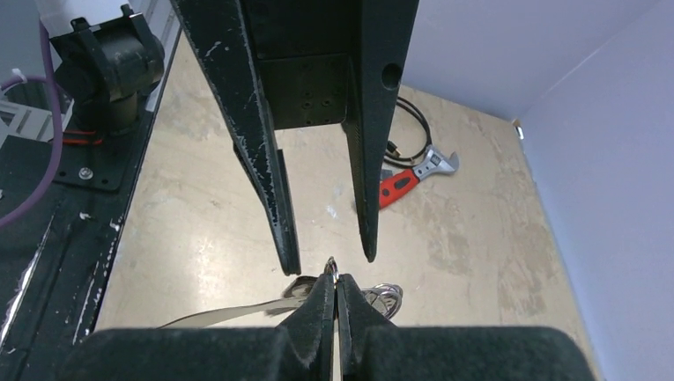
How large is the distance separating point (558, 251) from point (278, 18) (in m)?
0.73

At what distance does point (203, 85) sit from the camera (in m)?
0.57

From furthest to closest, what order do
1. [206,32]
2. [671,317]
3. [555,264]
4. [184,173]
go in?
1. [555,264]
2. [671,317]
3. [184,173]
4. [206,32]

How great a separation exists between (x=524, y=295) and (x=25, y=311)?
2.123ft

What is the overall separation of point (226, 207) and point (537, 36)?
0.66 metres

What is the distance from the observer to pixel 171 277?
1.352 ft

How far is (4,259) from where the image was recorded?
0.36 metres

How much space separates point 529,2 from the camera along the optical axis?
0.67m

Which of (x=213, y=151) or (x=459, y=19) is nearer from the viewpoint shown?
(x=213, y=151)

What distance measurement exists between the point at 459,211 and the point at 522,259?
138 mm

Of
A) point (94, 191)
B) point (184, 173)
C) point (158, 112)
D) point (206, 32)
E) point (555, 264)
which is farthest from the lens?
point (555, 264)

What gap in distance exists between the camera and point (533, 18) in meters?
0.69

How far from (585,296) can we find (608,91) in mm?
387

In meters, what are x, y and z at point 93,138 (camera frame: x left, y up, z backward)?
(0.282, 0.060, -0.445)

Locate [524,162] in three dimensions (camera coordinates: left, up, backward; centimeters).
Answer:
(-40.2, 6.0, -81.3)

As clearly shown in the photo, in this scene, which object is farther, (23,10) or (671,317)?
(671,317)

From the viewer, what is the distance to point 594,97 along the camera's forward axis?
737 millimetres

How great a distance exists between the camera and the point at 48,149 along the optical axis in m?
0.42

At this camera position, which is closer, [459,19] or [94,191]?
[94,191]

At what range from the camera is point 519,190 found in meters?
0.75

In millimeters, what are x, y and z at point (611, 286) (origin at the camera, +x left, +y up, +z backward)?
(-465, -163, -633)

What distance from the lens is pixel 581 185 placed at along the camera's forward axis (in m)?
0.72

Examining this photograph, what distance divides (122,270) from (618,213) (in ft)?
2.47
